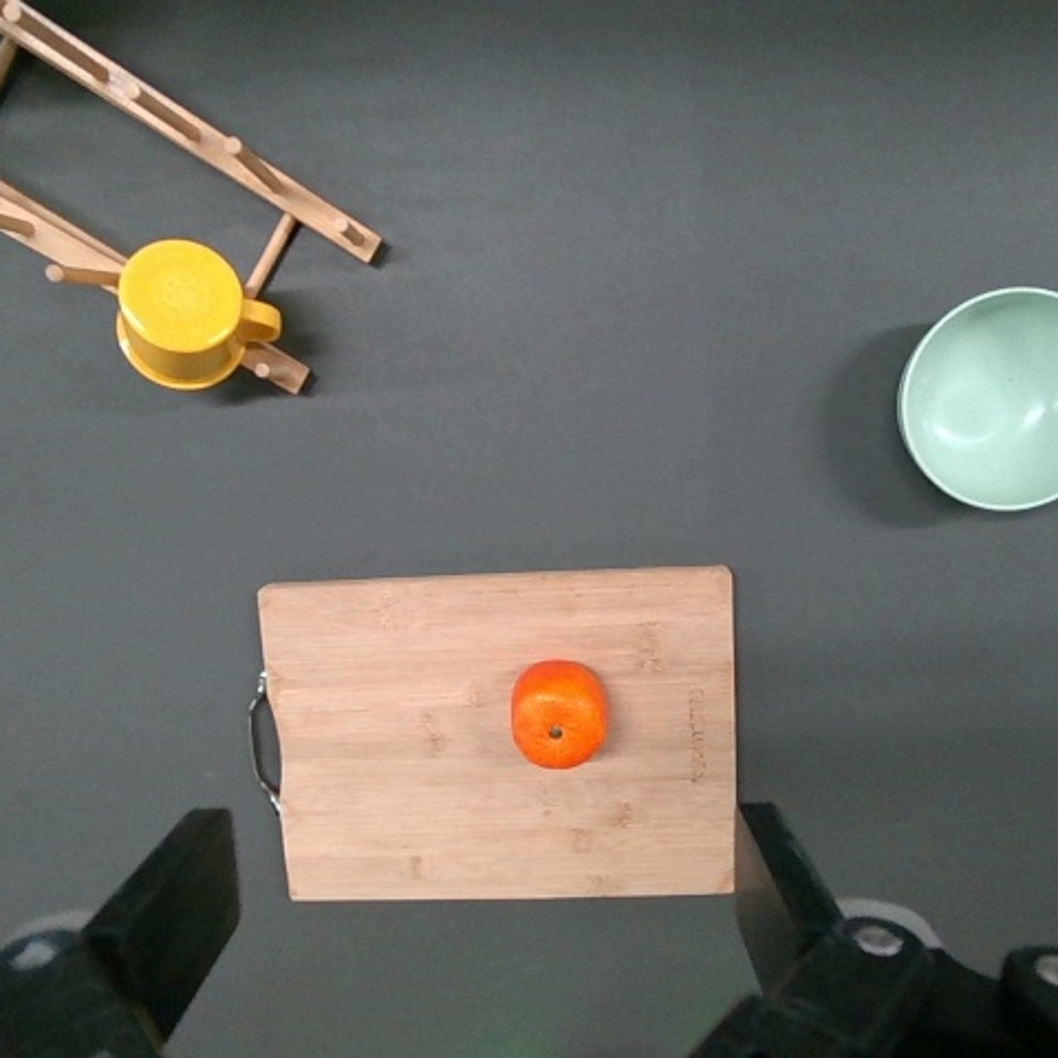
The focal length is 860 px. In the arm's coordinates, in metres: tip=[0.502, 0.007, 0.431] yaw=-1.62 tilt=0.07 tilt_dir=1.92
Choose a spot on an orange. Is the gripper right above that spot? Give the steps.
Orange: pixel (558, 695)
Where the gripper would land: (568, 555)
Gap right in the picture ≈ -0.005 m
Gap up in the picture ≈ -0.079 m
Picture right, in the arm's axes = (cos(yaw), sin(yaw)) = (cos(-1.62), sin(-1.62)) = (-0.049, -0.999)
Picture up, in the arm's axes = (-sin(yaw), cos(yaw)) = (0.999, -0.049)
Move = gap right × picture right + gap up × picture up = -0.005 × (-0.049, -0.999) + (-0.079) × (0.999, -0.049) = (-0.079, 0.009) m
Target = tip + move = (0.502, 0.007) + (-0.079, 0.009) = (0.423, 0.016) m
Length of the move = √((-0.079)² + 0.009²) = 0.080 m
Lined up (within 0.02 m)? 0.080 ≥ 0.02, so no
